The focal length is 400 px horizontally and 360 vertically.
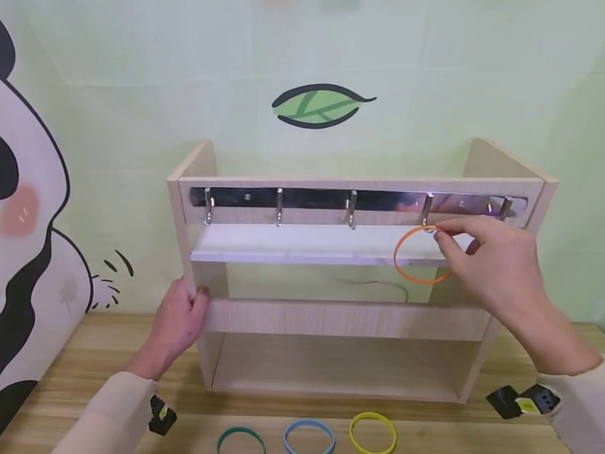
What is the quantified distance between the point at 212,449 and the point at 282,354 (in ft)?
0.649

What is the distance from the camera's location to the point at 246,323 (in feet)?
1.763

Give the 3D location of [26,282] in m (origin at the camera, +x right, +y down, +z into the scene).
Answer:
(-0.432, 0.097, 0.577)

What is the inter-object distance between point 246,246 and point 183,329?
0.138 metres

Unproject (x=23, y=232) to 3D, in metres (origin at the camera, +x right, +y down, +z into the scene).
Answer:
(-0.416, 0.009, 0.552)

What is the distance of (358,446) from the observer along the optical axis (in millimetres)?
541

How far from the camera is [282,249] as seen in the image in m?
0.485

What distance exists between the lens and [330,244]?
19.16 inches

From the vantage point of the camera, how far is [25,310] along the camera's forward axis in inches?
22.09

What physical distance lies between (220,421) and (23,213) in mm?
449

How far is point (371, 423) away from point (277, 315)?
22.7 cm

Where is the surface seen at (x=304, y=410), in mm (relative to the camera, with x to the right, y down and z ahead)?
(2, 308, 587)

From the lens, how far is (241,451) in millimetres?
519

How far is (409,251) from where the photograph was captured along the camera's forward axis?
484 millimetres

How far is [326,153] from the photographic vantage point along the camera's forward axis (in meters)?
0.606

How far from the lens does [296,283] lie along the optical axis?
775 mm

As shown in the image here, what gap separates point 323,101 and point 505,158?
24.5 cm
